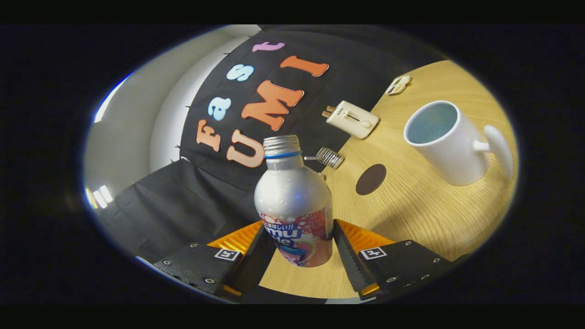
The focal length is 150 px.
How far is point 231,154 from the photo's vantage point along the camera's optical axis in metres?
1.095

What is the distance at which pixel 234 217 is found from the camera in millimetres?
1019

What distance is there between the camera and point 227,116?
3.067 ft

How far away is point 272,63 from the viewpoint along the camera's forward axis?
0.694 m

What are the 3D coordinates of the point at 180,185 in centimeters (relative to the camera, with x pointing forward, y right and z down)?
(98.5, -97.5, 14.2)

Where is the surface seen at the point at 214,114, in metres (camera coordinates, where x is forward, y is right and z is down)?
(0.940, -0.624, -0.495)

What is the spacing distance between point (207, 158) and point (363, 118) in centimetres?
123.7

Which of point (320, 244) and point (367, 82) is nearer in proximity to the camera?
point (320, 244)

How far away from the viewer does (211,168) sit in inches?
47.55

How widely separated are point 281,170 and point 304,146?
0.866 meters

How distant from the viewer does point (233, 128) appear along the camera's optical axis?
978mm

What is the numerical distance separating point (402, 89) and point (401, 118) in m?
0.157

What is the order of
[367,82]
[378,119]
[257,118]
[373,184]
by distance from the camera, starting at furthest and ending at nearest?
[257,118] > [367,82] > [378,119] > [373,184]

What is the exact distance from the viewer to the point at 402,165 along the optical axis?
244 mm

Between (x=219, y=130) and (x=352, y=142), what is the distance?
0.949m

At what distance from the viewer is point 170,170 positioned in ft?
3.356

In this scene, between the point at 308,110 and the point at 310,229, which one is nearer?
the point at 310,229
